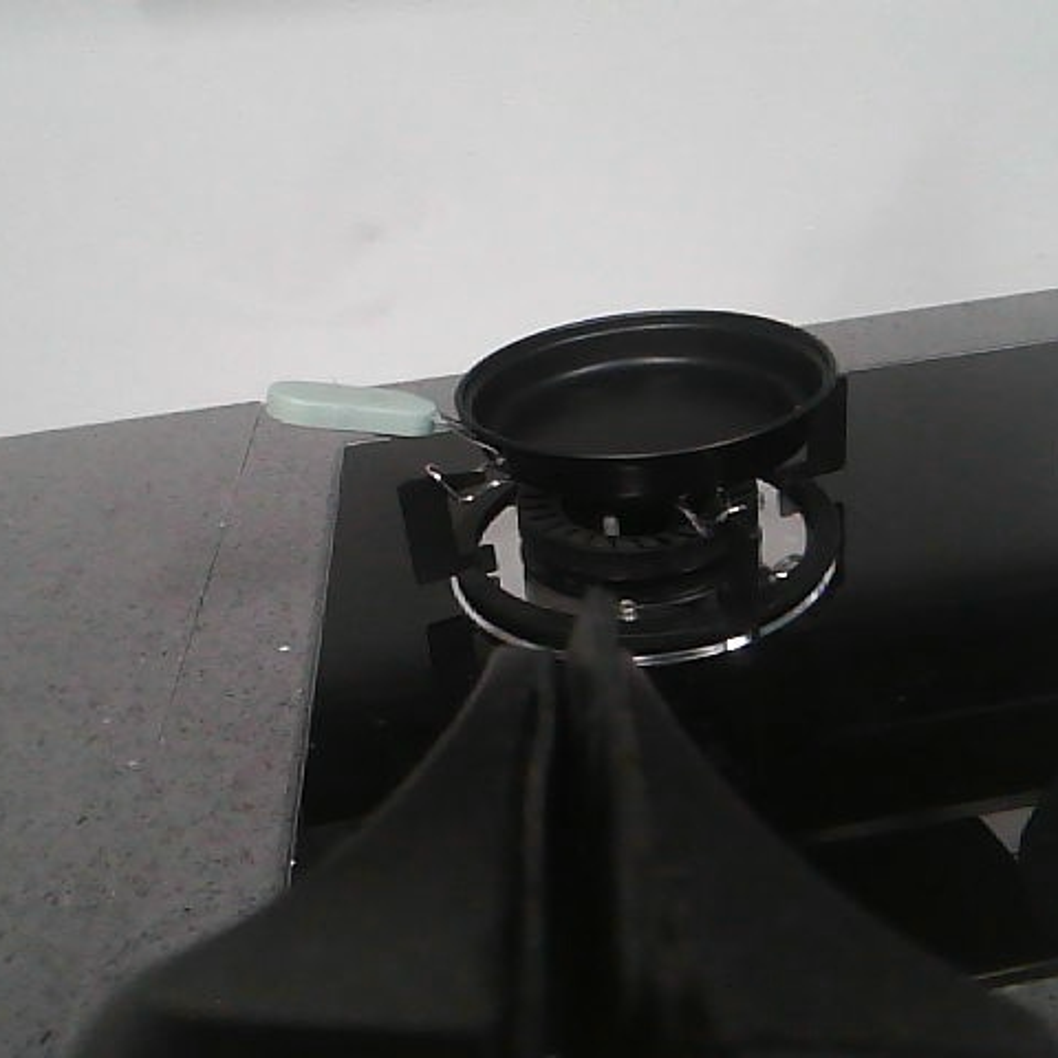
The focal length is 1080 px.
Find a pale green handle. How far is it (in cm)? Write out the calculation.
Position in the image: (342, 408)
Opposite edges: (265, 400), (438, 417)
Size in the image = √((438 − 265)² + (417 − 400)²) = 174 px
Actual size ≈ 6.6 cm
Depth = focal length × actual size ÷ size in the image = 1080 × 6.6 ÷ 174 = 41.0 cm
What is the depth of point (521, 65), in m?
0.66
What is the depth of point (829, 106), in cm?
69.4
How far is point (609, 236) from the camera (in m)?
0.71
